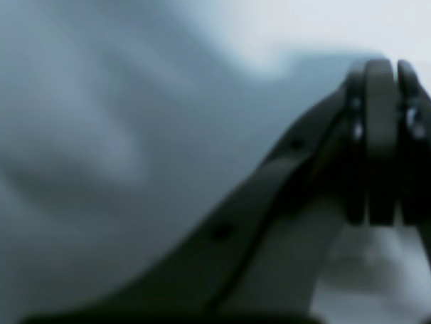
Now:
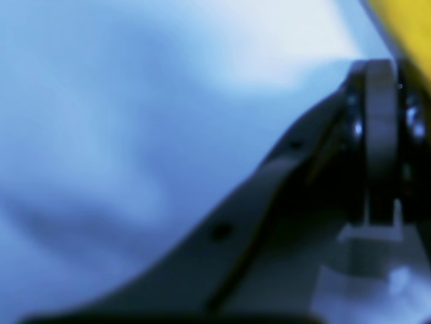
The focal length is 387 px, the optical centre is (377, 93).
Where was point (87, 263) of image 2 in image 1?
[228, 92]
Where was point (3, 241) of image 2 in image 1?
[133, 52]
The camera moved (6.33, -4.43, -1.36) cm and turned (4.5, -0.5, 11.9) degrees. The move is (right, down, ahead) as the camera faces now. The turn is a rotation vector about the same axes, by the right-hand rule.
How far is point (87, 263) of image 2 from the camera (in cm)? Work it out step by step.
Same point in image 1: (228, 92)
Lens distortion: too large to triangulate
Estimated depth ≈ 14.6 cm
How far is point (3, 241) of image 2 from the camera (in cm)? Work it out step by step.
Same point in image 1: (133, 52)
Lens distortion: too large to triangulate
Estimated depth ≈ 15.0 cm
